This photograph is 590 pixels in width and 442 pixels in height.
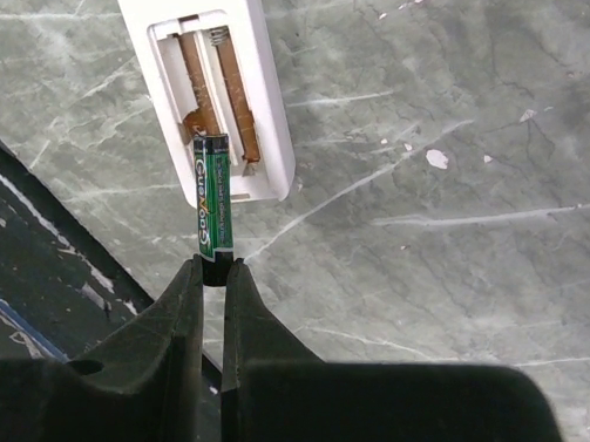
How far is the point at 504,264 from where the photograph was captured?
0.196 meters

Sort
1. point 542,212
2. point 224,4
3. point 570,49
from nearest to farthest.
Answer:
point 224,4, point 570,49, point 542,212

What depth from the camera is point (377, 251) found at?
0.649ft

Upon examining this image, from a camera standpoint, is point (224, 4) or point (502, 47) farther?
point (502, 47)

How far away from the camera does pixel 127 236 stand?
205 millimetres

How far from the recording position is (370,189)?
0.182 meters

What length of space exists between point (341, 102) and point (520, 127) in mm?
55

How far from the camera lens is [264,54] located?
0.144 m

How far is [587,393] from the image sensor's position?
23.1 cm

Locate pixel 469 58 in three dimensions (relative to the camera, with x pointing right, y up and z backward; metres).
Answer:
(0.050, 0.048, -0.153)

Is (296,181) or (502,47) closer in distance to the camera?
(502,47)

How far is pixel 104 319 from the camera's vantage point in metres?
0.236

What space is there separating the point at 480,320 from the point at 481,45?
4.38 inches

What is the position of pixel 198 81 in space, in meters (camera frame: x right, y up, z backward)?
(-0.028, 0.041, -0.146)

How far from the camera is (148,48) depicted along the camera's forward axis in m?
0.137

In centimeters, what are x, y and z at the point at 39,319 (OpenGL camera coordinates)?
(-12.7, -4.9, -24.0)

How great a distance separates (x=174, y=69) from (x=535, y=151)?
0.378ft

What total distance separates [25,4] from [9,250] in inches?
4.43

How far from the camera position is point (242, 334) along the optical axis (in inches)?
3.50

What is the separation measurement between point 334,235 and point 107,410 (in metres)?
0.159

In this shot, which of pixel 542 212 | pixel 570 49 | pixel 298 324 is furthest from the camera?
pixel 298 324

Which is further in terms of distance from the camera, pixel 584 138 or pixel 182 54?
pixel 584 138

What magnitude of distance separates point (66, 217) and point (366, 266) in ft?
0.409
